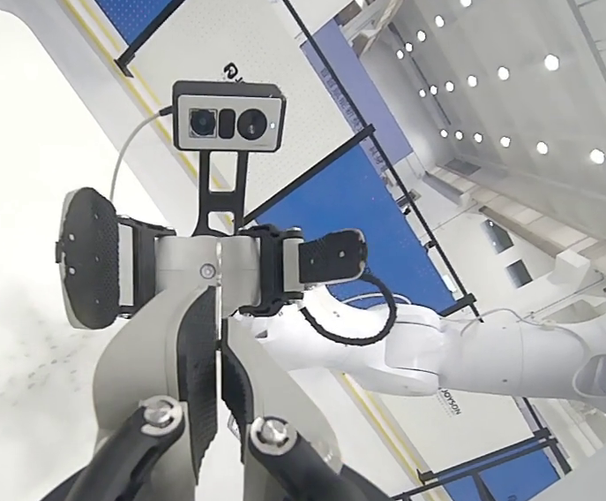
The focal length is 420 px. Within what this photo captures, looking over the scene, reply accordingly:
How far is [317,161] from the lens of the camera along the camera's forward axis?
3202mm

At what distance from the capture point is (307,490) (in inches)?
2.94

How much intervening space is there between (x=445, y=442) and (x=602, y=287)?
3718 mm

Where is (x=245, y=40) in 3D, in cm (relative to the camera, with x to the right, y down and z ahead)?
(-38.8, -137.5, 299.5)

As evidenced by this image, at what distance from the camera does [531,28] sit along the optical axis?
18.707 feet

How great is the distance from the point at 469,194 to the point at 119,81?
5541 millimetres

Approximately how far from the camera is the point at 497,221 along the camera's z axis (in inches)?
265.45

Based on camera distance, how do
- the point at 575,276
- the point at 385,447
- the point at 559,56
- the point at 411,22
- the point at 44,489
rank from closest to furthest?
the point at 44,489 < the point at 385,447 < the point at 559,56 < the point at 575,276 < the point at 411,22

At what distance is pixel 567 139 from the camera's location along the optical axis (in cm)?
622.8

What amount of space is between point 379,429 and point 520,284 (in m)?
3.70

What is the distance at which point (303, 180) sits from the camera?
3.24 m

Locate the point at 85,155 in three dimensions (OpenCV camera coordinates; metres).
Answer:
(-0.320, -0.143, 0.606)

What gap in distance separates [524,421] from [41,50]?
13.567 ft

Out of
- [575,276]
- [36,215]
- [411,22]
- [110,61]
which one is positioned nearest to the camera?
[36,215]

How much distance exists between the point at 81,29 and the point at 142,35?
0.40 metres

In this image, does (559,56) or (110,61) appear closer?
(110,61)

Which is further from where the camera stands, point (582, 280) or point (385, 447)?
point (582, 280)

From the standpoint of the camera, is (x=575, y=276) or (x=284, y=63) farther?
(x=575, y=276)

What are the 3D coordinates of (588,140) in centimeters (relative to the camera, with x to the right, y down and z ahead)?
(344.5, -129.6, 590.6)

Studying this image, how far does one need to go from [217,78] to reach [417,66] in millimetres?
5083

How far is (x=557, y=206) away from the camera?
674.8 cm

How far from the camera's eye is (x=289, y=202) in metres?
3.31

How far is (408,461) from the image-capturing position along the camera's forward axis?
148.48 inches
